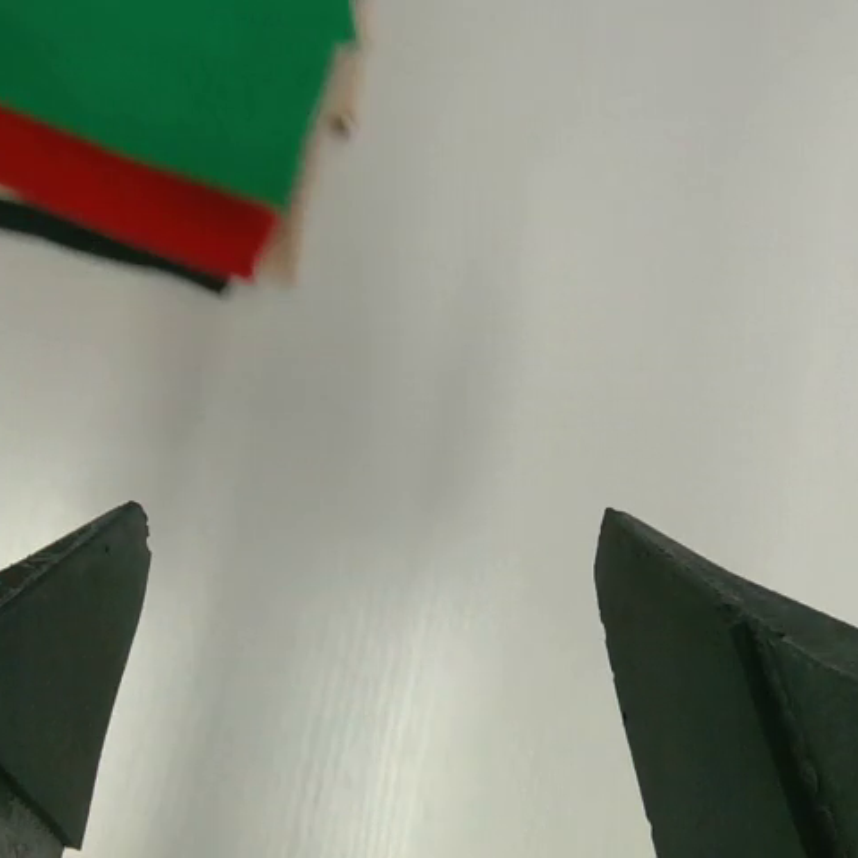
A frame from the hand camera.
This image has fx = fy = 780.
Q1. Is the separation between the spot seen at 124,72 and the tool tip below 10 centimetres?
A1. nope

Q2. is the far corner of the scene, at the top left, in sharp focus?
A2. no, it's blurry

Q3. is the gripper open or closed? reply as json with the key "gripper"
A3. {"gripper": "open"}

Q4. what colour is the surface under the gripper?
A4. white or light grey

